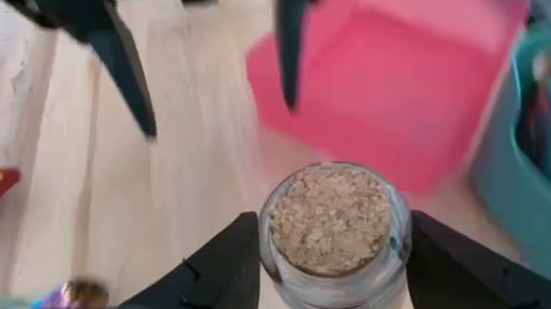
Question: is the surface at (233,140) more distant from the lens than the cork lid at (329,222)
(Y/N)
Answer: Y.

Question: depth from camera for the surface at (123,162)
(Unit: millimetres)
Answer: Close to 343 millimetres.

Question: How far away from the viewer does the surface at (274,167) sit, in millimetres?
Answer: The depth is 344 millimetres.

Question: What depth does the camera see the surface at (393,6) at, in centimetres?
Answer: That's 47.9 centimetres.

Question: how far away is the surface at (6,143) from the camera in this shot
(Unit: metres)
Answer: That's 0.351 metres.

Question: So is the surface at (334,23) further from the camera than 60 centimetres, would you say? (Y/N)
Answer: N.

